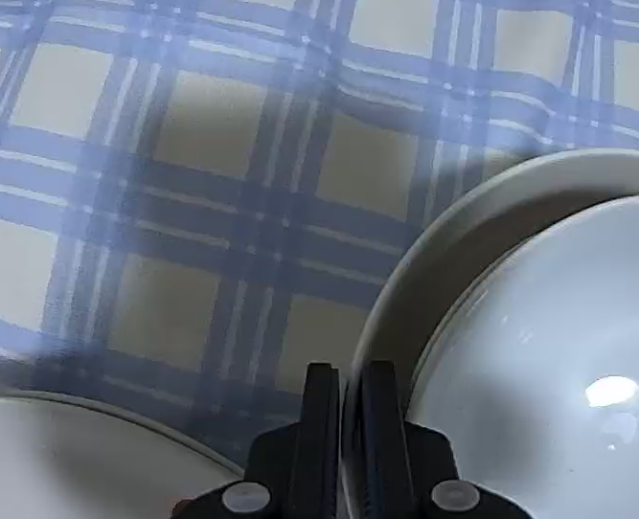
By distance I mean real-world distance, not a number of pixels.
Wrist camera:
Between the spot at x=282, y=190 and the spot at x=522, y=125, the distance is 0.079m.
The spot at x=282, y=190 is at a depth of 0.170m.
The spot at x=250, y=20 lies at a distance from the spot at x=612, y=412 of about 0.162m.
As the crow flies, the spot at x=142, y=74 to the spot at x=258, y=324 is 0.084m.
